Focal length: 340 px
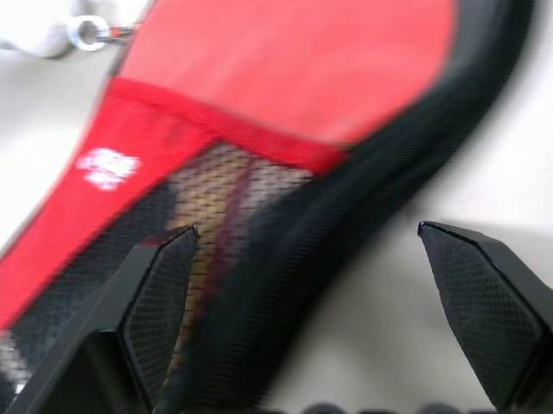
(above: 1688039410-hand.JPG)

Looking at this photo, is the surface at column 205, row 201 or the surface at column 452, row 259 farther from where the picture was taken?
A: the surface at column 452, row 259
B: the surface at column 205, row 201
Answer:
B
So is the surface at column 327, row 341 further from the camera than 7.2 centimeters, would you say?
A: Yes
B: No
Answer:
A
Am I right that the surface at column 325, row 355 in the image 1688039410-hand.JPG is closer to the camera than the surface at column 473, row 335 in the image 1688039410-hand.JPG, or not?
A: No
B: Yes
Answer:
A
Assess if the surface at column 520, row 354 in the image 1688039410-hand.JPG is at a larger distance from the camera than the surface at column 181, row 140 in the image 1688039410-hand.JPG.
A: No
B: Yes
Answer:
A
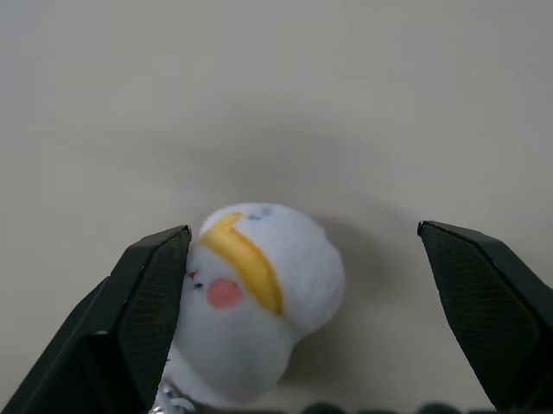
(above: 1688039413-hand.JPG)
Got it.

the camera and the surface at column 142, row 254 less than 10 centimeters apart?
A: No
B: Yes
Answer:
B
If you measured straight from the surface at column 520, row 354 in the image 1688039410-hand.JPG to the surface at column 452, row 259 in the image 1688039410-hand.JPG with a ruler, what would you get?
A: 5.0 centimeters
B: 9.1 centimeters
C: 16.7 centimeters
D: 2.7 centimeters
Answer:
D
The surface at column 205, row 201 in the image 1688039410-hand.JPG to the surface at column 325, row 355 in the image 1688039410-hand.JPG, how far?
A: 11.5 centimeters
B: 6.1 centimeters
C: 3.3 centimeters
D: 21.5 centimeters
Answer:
B
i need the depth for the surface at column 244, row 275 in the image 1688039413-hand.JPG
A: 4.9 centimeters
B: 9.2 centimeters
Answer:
B
